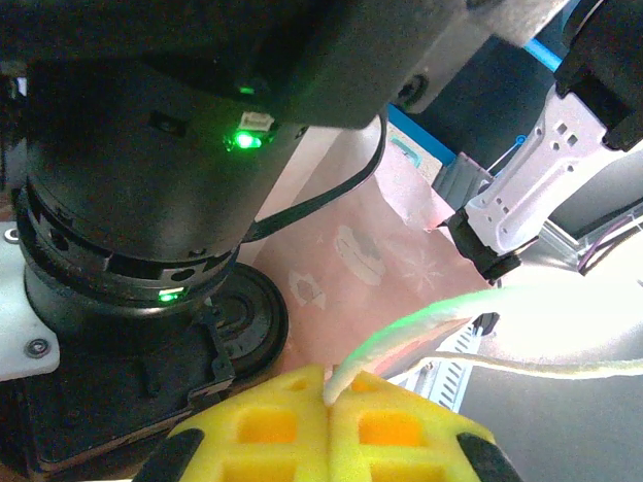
<question>Which is at less depth: the point at (617, 351) or the bag at (354, 252)?</question>
<answer>bag at (354, 252)</answer>
<question>Which is at less depth: the point at (528, 471) or the point at (199, 268)?</question>
<answer>point at (199, 268)</answer>
<question>Which is at less depth: the point at (449, 169) or the point at (265, 159)?</question>
<answer>point at (265, 159)</answer>
<question>Which is at less depth: the point at (539, 453) or the point at (268, 411)?</question>
<answer>point at (268, 411)</answer>
<question>Tell me the distance between the bag at (354, 252) and the point at (199, 268). (in centimeters) Leave out the unit.</question>
<answer>14.4</answer>
<question>The point at (617, 351) to the point at (539, 453), how far in centimeters? Leave out the unit.</question>
<answer>28.7</answer>
